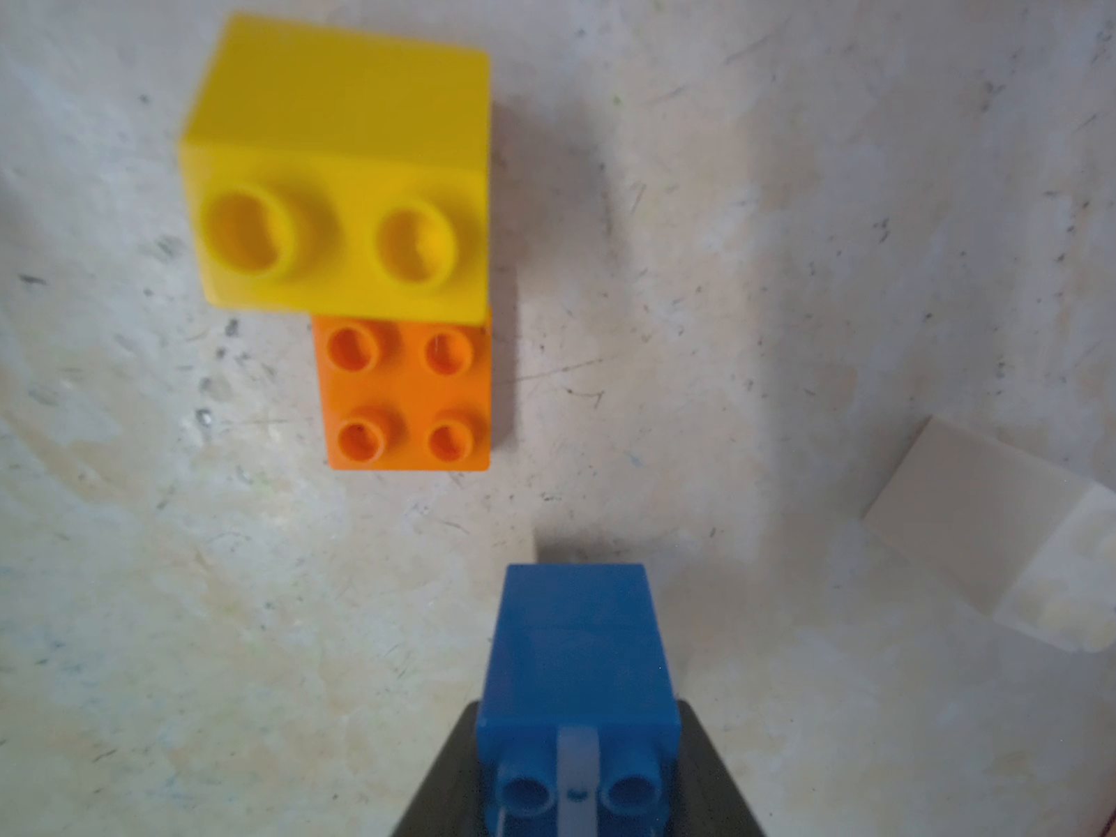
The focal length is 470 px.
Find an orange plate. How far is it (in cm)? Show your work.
Pixel: (406, 376)
Edges: (321, 392), (490, 395)
Size in the image = √((490 - 321)² + (395 - 392)²) = 169 px
True size ≈ 3.0 cm
Depth = focal length × true size / size in the image = 470 × 3.0 / 169 = 8.3 cm
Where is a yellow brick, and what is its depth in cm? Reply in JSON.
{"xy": [286, 190], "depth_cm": 5.0}
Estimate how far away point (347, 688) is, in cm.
12.5
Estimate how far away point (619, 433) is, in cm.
10.9
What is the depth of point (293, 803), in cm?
13.9
